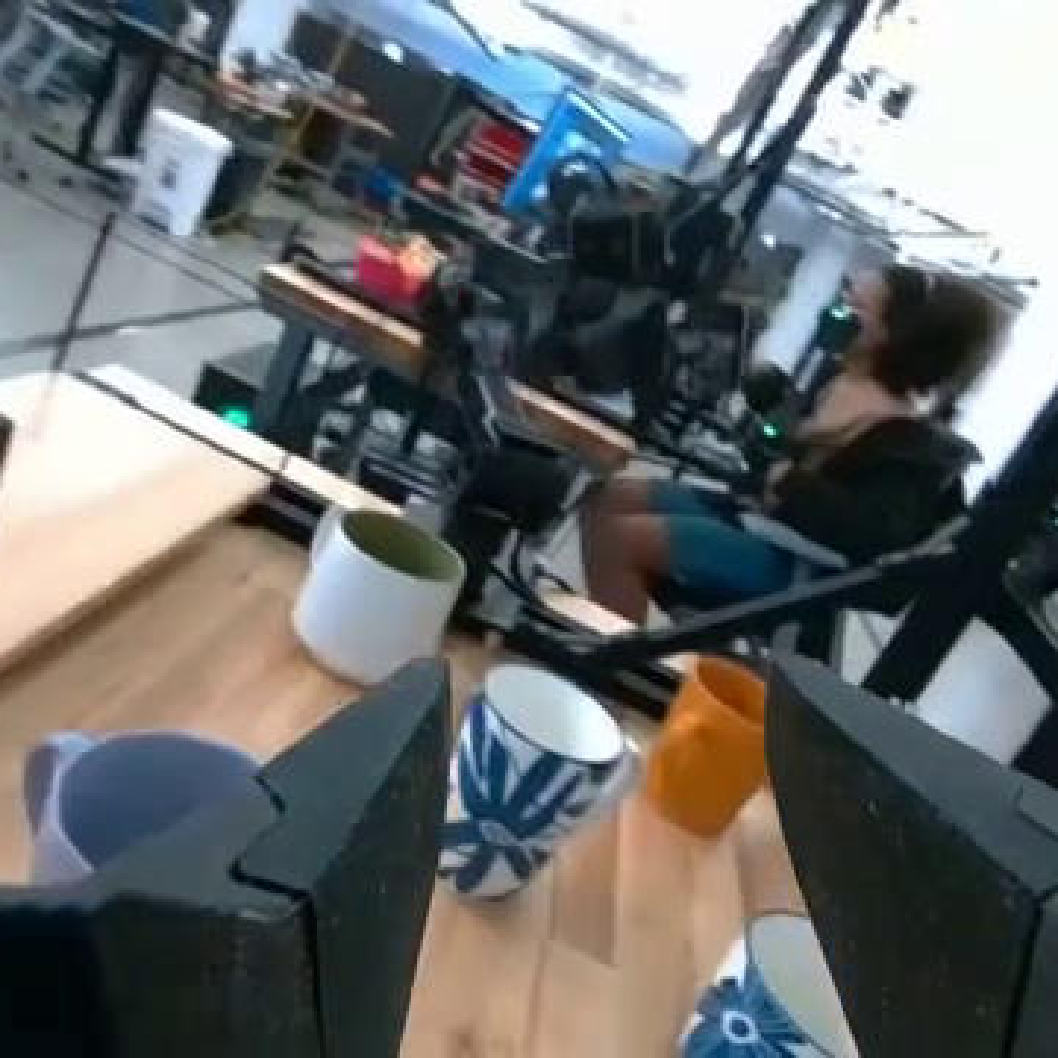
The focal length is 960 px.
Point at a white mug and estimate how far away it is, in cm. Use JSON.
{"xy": [383, 586], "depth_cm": 62.3}
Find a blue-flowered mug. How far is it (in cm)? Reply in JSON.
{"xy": [545, 768], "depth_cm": 45.2}
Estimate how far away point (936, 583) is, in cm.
73.8
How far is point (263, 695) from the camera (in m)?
0.587
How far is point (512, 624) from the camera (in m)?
0.790
